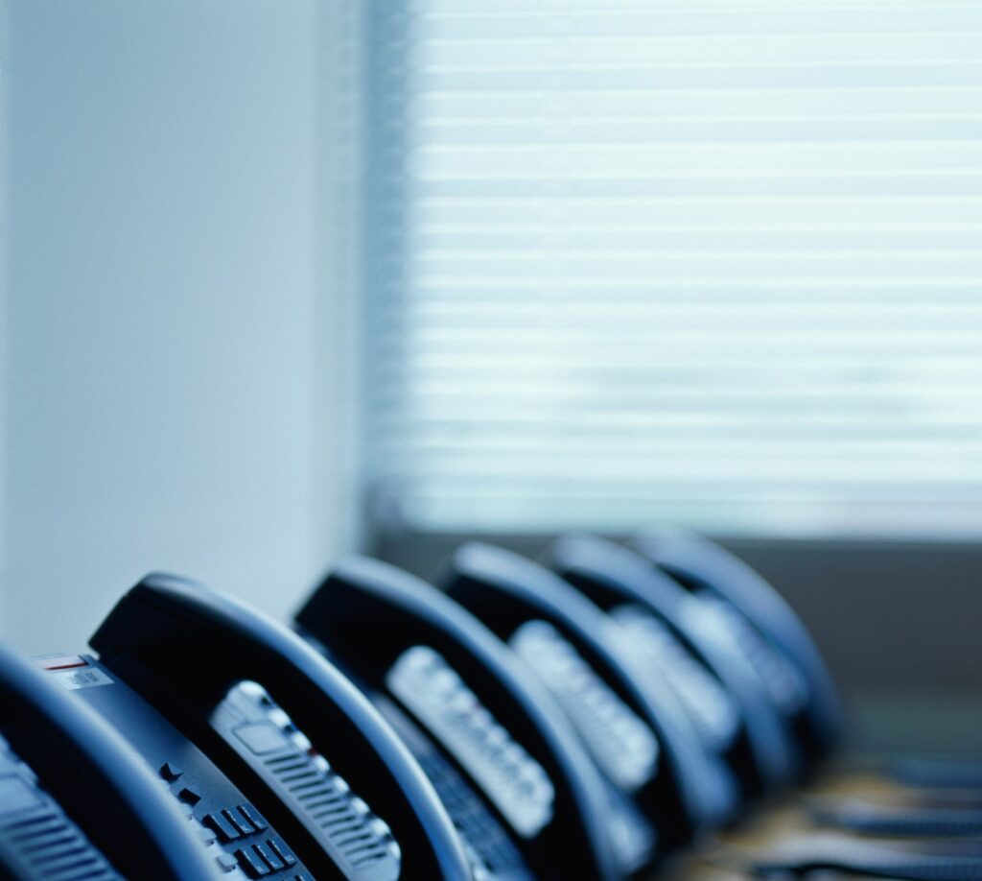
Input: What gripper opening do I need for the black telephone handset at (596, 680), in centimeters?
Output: 4.3 centimeters
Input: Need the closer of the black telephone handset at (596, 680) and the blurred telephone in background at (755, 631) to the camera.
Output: The black telephone handset
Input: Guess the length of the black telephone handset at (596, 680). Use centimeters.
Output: 19.6 centimeters
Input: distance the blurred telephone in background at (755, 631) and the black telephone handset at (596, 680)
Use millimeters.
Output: 370 millimeters
